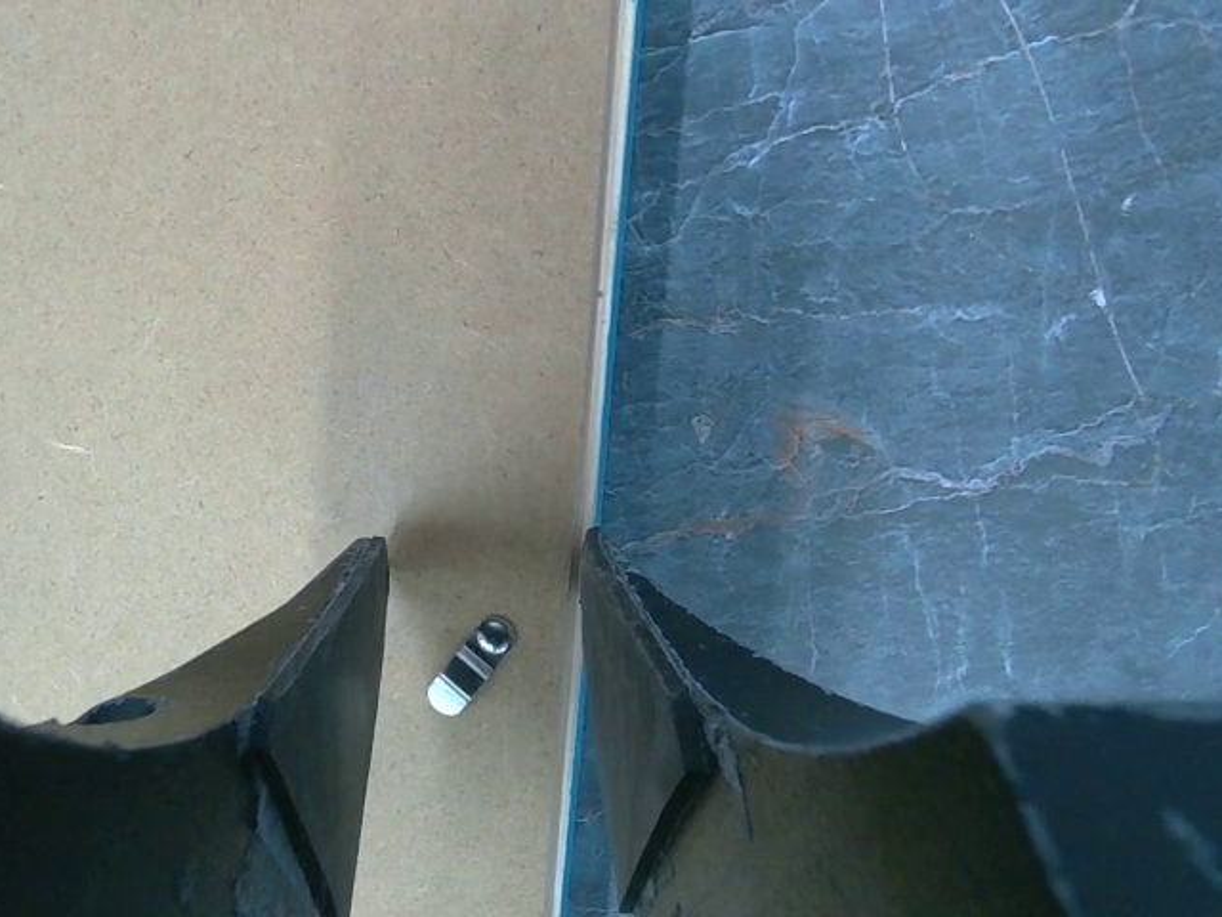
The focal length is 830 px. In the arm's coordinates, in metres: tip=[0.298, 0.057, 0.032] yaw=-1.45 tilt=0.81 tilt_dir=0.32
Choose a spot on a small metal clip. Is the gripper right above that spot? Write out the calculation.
Small metal clip: pixel (485, 648)
Where the gripper would land: (499, 537)
Error right in the picture ≈ -0.002 m
Error up in the picture ≈ -0.024 m
Picture right, in the arm's axes = (cos(yaw), sin(yaw)) = (cos(-1.45), sin(-1.45)) = (0.121, -0.993)
Picture up, in the arm's axes = (-sin(yaw), cos(yaw)) = (0.993, 0.121)
Move = error right × picture right + error up × picture up = -0.002 × (0.121, -0.993) + (-0.024) × (0.993, 0.121) = (-0.024, -0.001) m
New position = tip + move = (0.298, 0.057) + (-0.024, -0.001) = (0.274, 0.056) m
Distance to move = √((-0.024)² + (-0.001)²) = 0.024 m
Lined up (within 0.02 m)? 0.024 ≥ 0.02, so no
